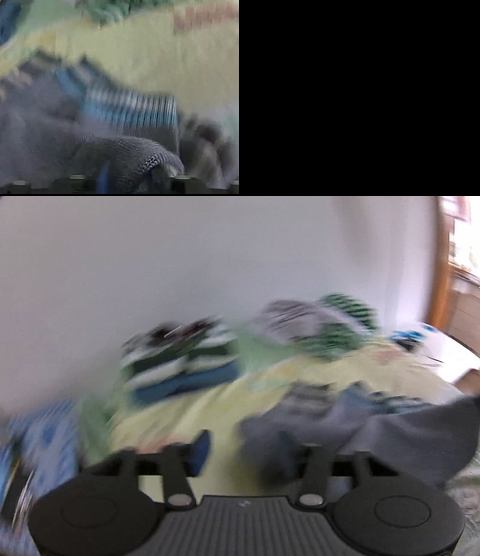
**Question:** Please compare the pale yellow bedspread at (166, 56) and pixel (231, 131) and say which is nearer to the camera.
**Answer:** Pixel (231, 131)

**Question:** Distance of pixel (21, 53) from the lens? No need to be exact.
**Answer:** Around 49 cm

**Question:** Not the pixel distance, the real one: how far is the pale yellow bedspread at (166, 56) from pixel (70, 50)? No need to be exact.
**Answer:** Around 17 cm

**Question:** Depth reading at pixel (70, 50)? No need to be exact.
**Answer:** Around 45 cm

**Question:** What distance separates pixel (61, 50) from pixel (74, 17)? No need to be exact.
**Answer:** Around 11 cm

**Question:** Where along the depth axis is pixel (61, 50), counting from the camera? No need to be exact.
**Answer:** Around 45 cm

